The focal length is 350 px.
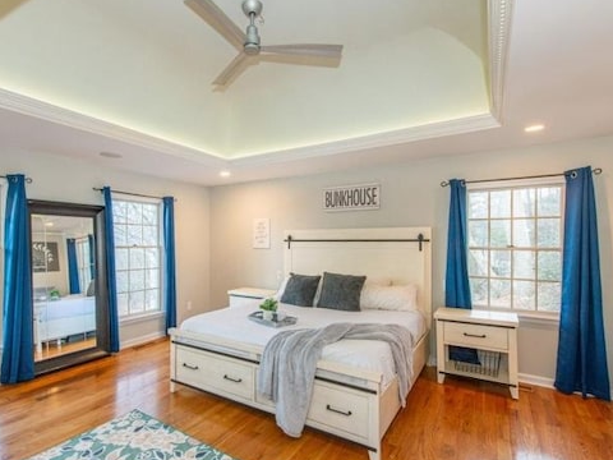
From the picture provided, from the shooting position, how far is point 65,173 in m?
3.80

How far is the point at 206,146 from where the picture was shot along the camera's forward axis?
430cm

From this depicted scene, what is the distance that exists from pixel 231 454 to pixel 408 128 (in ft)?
10.5

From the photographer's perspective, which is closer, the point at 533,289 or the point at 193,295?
the point at 533,289

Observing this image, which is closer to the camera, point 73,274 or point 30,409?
point 30,409

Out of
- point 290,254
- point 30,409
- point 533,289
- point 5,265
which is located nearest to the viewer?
point 30,409

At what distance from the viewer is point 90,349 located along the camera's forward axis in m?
4.02

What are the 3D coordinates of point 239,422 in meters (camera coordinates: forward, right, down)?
(2.75, -0.55, 1.55)

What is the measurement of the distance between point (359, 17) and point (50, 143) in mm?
3162

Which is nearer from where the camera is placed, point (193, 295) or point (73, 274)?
point (73, 274)

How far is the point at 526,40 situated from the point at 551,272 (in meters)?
2.79

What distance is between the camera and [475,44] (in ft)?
10.3

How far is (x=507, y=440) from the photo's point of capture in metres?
2.72

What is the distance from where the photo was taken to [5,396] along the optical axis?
9.70ft

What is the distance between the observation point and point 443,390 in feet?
11.6

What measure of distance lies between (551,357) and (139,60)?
4.97 meters

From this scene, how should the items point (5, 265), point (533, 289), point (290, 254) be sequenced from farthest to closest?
1. point (290, 254)
2. point (533, 289)
3. point (5, 265)

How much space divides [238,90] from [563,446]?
14.7 feet

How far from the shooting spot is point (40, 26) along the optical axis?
251 centimetres

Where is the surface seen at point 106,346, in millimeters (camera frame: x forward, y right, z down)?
(4148, -2549, 1486)

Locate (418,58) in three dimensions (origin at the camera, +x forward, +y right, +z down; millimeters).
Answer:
(3462, 1016, -1605)

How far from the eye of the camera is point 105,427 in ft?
8.35

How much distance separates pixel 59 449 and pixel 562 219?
480 cm
